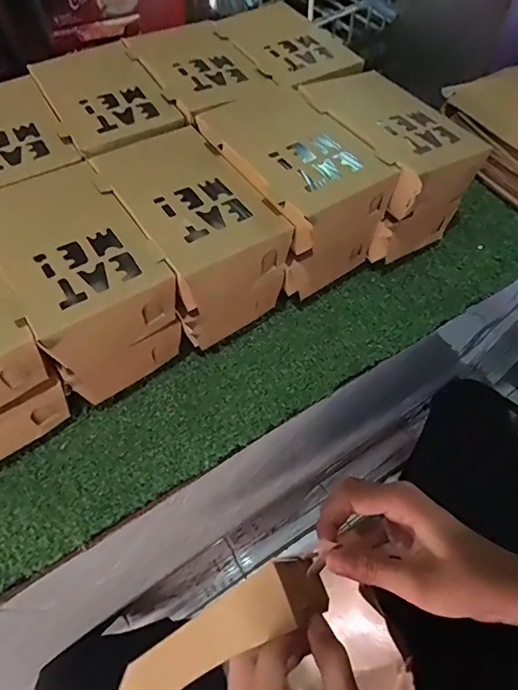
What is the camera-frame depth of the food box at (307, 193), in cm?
40.0
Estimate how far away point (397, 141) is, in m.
0.371
